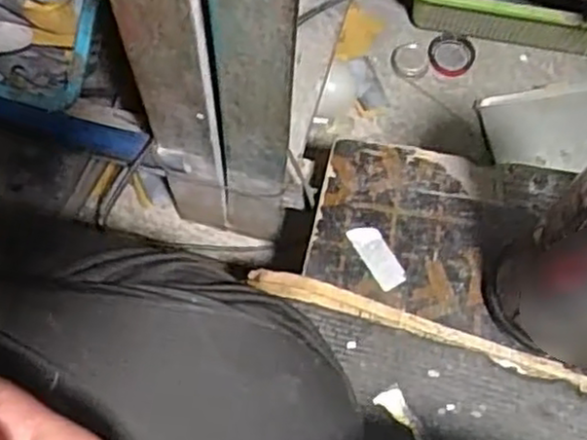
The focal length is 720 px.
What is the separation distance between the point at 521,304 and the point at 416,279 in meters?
0.076

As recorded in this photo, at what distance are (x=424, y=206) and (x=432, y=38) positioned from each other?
30.4 centimetres

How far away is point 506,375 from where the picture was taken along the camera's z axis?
0.458 meters

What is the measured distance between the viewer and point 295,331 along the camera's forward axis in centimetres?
38.4

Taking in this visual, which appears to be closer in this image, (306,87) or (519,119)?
(306,87)

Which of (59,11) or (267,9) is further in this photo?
(59,11)

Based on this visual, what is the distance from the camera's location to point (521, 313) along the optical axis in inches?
17.58

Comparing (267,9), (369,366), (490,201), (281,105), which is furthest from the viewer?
(490,201)

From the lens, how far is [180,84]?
436 millimetres

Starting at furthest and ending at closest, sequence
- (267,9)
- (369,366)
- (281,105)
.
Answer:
(369,366) > (281,105) > (267,9)

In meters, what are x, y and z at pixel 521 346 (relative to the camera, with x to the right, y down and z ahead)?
(0.149, 0.082, 0.470)

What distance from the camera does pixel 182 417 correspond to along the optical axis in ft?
1.042

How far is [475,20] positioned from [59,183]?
0.439 m

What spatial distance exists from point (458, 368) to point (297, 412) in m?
0.156

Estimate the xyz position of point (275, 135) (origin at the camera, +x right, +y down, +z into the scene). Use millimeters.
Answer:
(-12, -54, 460)

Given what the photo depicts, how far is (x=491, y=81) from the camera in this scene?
75.0 cm

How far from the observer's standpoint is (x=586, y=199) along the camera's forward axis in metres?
0.333

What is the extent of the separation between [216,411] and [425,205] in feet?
0.820

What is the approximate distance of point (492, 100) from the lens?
28.90 inches

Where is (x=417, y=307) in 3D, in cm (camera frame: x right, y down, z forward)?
(8.4, 5.9, 48.8)

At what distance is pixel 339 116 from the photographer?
2.344 ft

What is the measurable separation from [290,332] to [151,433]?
99 millimetres

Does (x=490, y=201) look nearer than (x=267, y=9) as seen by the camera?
No
